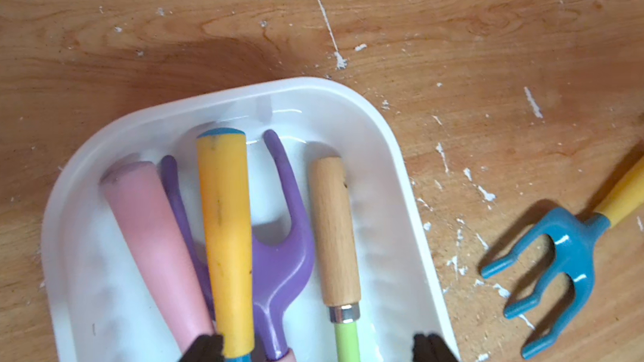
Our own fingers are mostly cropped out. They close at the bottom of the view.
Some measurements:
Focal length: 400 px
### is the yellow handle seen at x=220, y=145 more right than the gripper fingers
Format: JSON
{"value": false}

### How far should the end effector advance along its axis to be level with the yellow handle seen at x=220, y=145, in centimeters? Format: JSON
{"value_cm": 11.0}

